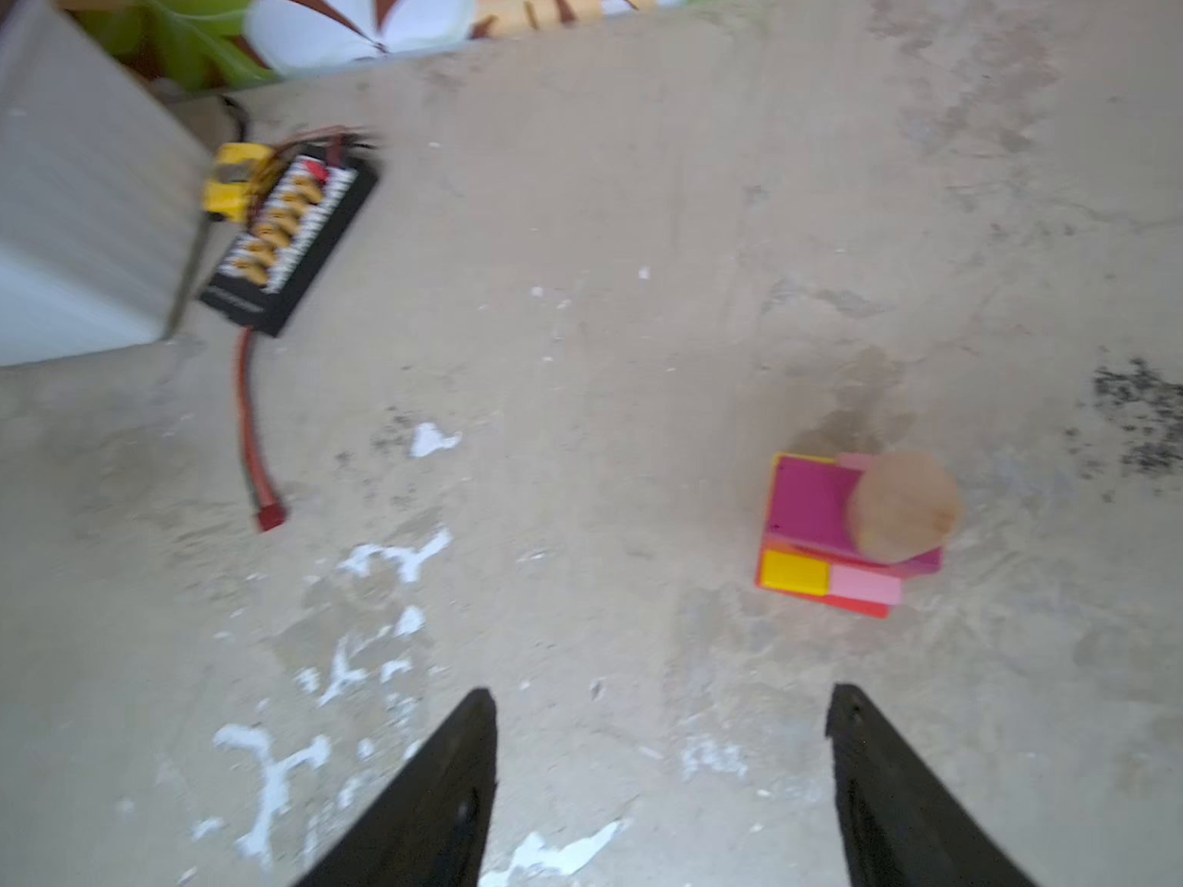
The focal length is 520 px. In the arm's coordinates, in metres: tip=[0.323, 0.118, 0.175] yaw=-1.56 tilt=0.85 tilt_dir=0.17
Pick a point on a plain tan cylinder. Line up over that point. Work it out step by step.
Plain tan cylinder: at (905, 496)
Going straight down, the gripper lands at: (720, 669)
Error right in the image ≈ 0.067 m
Error up in the image ≈ 0.051 m
Image right, in the arm's axes = (cos(yaw), sin(yaw)) = (cos(-1.56), sin(-1.56)) = (0.011, -1.000)
Image up, in the arm's axes = (-sin(yaw), cos(yaw)) = (1.000, 0.011)
Move = error right · image right + error up · image up = 0.067 · (0.011, -1.000) + 0.051 · (1.000, 0.011) = (0.052, -0.066) m
New position = tip + move = (0.323, 0.118) + (0.052, -0.066) = (0.375, 0.052) m
Length of the move = √(0.052² + (-0.066)²) = 0.084 m
Lined up before the move (within 0.02 m)? 0.084 ≥ 0.02, so no
